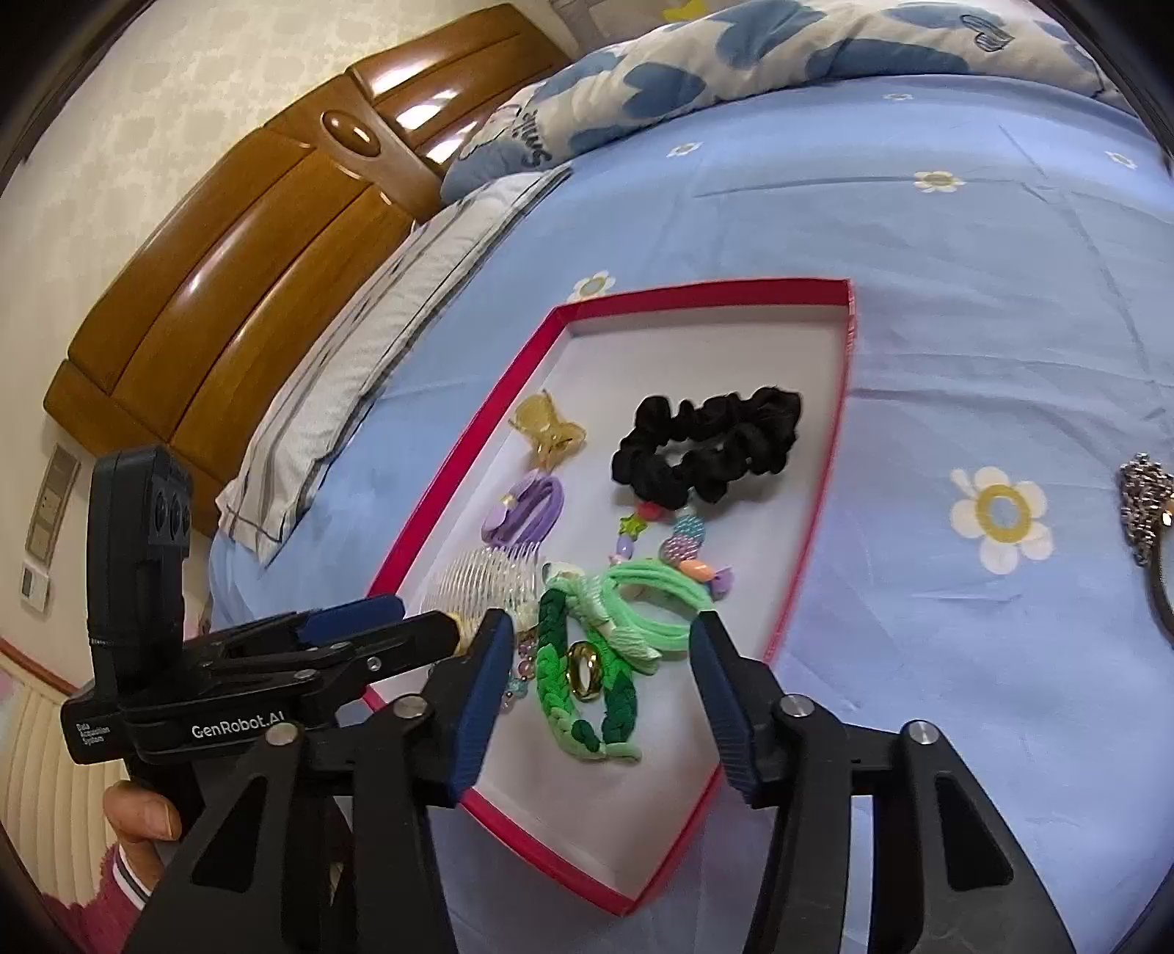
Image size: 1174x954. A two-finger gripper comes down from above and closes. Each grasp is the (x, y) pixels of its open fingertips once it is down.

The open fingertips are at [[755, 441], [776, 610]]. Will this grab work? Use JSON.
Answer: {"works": false, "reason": "finger_hits_object"}

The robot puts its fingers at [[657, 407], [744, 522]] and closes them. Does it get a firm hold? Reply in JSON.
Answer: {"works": true}

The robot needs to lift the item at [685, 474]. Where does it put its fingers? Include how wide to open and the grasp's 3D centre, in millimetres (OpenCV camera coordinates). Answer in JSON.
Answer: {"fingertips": [[749, 391], [756, 509]], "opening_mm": 67, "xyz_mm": [69, -26, 190]}

